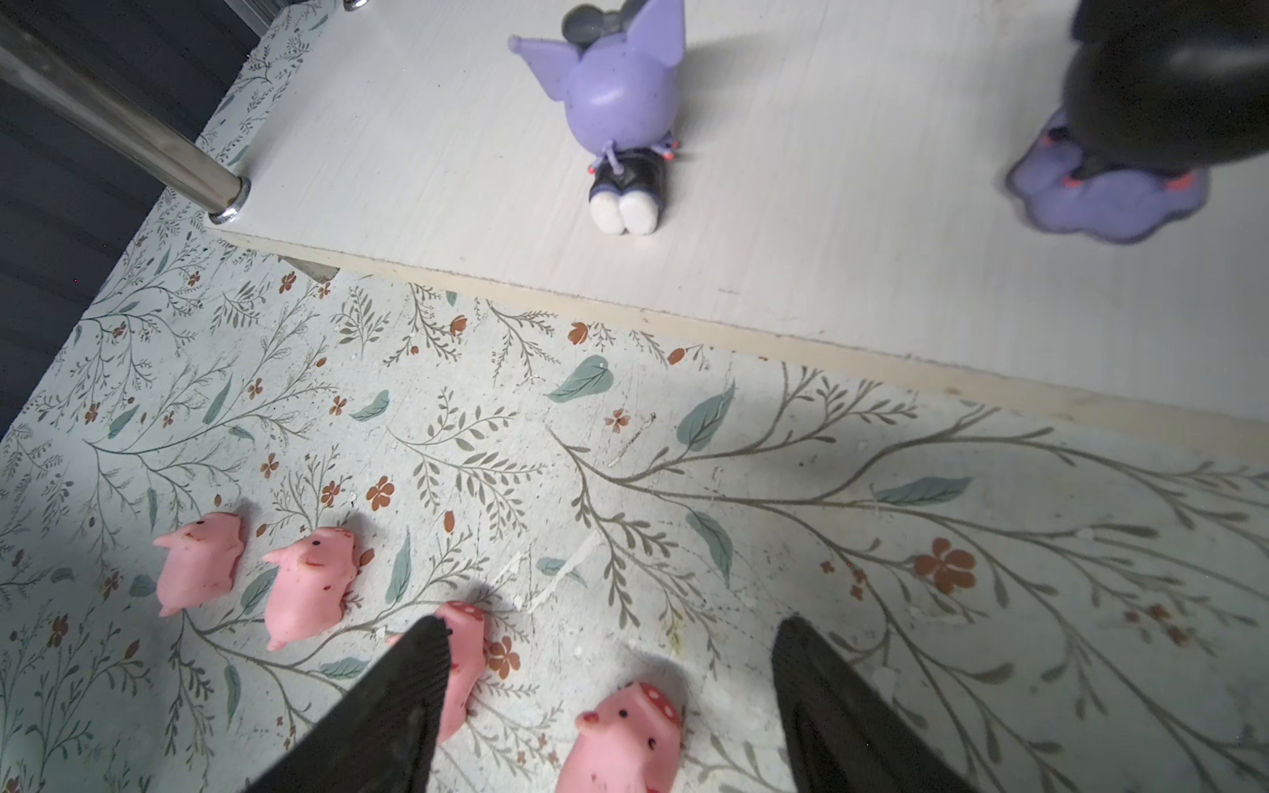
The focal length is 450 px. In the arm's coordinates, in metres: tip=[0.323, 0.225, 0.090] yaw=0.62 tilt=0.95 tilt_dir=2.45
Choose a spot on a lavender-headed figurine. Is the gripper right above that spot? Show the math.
Lavender-headed figurine: at (610, 73)
Where the gripper would land: (680, 626)
Gap right in the picture ≈ 0.012 m, ignoring height (the point only appears left of the landing spot because of the viewpoint)
Gap up in the picture ≈ 0.135 m
Picture right, in the arm's axes = (cos(yaw), sin(yaw)) = (cos(0.62), sin(0.62)) = (0.814, 0.581)
Picture up, in the arm's axes = (-sin(yaw), cos(yaw)) = (-0.581, 0.814)
Move = gap right * picture right + gap up * picture up = 0.012 * (0.814, 0.581) + 0.135 * (-0.581, 0.814) = (-0.069, 0.117) m
Goal = tip + move = (0.323, 0.225) + (-0.069, 0.117) = (0.254, 0.342) m
Distance to move = sqrt((-0.069)^2 + 0.117^2) = 0.136 m
Lined up (within 0.02 m)? 0.136 >= 0.02, so no
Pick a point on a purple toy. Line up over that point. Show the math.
Purple toy: at (1117, 205)
Where the gripper would land: (680, 626)
Gap right in the picture ≈ 0.115 m
Gap up in the picture ≈ 0.077 m
Picture right, in the arm's axes = (cos(yaw), sin(yaw)) = (cos(0.62), sin(0.62)) = (0.814, 0.581)
Picture up, in the arm's axes = (-sin(yaw), cos(yaw)) = (-0.581, 0.814)
Move = gap right * picture right + gap up * picture up = 0.115 * (0.814, 0.581) + 0.077 * (-0.581, 0.814) = (0.049, 0.129) m
Goal = tip + move = (0.323, 0.225) + (0.049, 0.129) = (0.372, 0.354) m
Distance to move = sqrt(0.049^2 + 0.129^2) = 0.138 m
Lined up to begin with (within 0.02 m)? 0.138 >= 0.02, so no
